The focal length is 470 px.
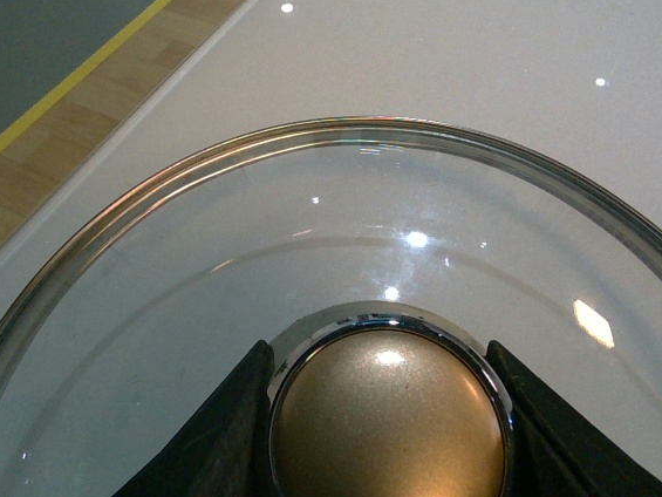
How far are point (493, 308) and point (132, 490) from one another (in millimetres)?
145

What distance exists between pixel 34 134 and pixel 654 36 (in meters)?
1.367

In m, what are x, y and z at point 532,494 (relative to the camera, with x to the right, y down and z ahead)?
(0.032, 0.039, 0.073)

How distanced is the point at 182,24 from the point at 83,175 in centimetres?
146.3

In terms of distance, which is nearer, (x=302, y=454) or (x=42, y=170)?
(x=302, y=454)

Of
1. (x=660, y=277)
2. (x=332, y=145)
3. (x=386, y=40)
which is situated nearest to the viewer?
(x=660, y=277)

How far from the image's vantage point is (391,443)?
3.00 inches

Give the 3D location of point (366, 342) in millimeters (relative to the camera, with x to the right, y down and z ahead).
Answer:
(6, 17, 84)

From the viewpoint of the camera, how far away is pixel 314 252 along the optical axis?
0.605 ft

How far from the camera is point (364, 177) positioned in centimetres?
18.9

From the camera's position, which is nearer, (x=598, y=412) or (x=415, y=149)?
(x=598, y=412)

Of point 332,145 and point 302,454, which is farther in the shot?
point 332,145

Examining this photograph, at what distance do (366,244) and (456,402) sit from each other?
10.9cm

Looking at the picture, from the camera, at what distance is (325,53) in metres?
0.275

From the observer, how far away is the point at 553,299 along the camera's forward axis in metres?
0.174

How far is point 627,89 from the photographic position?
247mm

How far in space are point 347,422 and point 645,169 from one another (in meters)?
0.211

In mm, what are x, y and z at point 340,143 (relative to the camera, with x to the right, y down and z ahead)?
(4, -39, 176)

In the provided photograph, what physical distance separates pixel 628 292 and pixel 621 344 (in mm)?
19

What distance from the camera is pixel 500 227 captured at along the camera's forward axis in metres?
0.183

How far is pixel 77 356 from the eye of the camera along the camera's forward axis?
17.0 centimetres

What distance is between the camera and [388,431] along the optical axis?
77 mm

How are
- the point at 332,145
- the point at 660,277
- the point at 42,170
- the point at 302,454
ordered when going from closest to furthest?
the point at 302,454 < the point at 660,277 < the point at 332,145 < the point at 42,170
